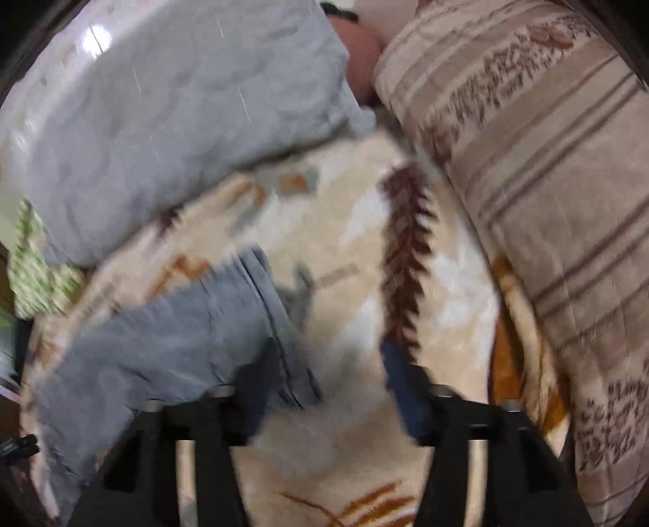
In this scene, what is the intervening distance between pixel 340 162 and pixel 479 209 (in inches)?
6.57

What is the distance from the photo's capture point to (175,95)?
22.4 centimetres

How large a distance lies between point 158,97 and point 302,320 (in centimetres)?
36.0

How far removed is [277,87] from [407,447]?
39.2 centimetres

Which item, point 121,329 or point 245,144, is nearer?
point 121,329

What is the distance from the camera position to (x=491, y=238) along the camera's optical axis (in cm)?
16.7

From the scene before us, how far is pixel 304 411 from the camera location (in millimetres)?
149

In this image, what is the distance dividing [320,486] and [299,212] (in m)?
0.237

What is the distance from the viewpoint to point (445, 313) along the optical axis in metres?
0.156

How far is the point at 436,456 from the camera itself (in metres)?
0.050

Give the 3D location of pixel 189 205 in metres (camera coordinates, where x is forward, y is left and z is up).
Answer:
(0.297, 0.193, 0.100)

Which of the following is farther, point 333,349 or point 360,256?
point 360,256

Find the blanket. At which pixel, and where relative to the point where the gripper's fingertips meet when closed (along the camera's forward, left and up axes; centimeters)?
(405,307), offset (3.8, -5.2, 1.6)

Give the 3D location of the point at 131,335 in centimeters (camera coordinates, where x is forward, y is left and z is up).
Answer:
(16.3, 17.2, -5.0)

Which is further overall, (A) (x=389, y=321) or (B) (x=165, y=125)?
(B) (x=165, y=125)

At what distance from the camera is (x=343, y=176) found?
0.839ft

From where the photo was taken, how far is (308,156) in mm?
295

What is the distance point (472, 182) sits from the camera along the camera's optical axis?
6.96 inches
